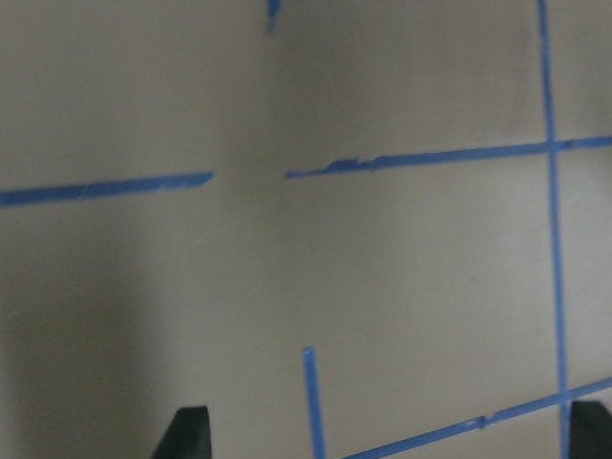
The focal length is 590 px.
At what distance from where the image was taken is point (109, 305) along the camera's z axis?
0.424m

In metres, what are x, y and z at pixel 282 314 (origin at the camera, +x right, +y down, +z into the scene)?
(-0.018, 0.065, 0.453)

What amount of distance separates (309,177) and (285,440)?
21.0 cm

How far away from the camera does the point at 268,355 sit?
1.501 ft

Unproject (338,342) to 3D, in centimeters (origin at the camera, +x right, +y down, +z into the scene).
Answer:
(2.6, 8.9, 46.8)

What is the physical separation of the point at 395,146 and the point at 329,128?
2.14 inches

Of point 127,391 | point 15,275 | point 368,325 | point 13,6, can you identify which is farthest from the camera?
point 368,325

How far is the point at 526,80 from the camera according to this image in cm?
46.2

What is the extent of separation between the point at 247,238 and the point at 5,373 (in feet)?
0.614

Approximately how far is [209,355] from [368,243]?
0.147 m

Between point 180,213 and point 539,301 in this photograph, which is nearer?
point 180,213

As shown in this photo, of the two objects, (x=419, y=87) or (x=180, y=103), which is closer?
(x=180, y=103)

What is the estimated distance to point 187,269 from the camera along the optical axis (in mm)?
431

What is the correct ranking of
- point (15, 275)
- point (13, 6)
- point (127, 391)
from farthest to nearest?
point (127, 391) > point (15, 275) > point (13, 6)

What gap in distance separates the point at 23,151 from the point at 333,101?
21.3 cm

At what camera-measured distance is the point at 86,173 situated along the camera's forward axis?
0.404 m

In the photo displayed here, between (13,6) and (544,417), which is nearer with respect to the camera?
(13,6)

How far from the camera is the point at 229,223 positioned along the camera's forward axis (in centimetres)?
43.1

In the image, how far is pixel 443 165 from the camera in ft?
1.506

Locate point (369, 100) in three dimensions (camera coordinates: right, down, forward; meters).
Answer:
(0.048, -0.097, 0.437)

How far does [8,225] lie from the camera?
400 millimetres

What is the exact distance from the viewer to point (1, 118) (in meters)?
0.386

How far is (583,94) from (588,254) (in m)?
0.140
